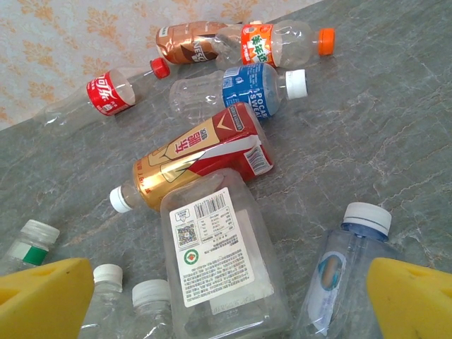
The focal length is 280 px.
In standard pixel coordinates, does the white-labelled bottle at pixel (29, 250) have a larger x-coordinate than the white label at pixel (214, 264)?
no
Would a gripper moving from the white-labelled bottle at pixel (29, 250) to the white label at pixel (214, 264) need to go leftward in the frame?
no
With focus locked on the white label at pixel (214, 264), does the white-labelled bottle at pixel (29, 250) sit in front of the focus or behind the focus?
behind the focus
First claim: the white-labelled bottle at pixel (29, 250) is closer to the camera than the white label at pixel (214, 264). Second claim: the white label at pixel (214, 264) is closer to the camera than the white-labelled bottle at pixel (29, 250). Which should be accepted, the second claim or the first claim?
the second claim
